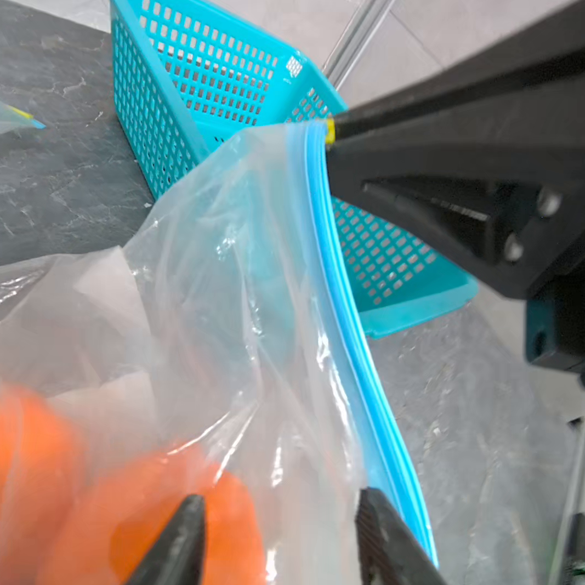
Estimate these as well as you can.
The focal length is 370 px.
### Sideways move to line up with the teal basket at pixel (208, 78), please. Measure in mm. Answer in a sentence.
Laterally, the teal basket at pixel (208, 78) lies away from the gripper tips by 81 millimeters left.

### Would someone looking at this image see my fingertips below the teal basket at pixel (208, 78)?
Yes.

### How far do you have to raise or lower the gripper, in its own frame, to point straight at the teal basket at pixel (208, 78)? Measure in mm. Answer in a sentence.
The TCP, moving up or down in the gripper frame to center on the teal basket at pixel (208, 78), needs to go 117 millimeters up.

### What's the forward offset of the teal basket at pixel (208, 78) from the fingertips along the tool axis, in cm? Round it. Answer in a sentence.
The remaining forward travel before the fingers are even with the teal basket at pixel (208, 78) is 41 centimeters.

